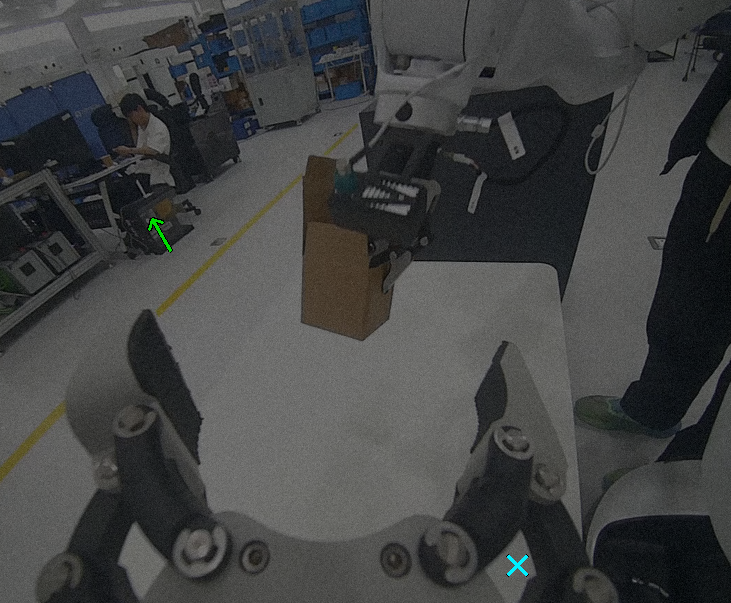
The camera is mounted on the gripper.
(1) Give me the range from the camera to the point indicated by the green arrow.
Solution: 2.70 m
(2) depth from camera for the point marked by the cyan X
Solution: 0.35 m
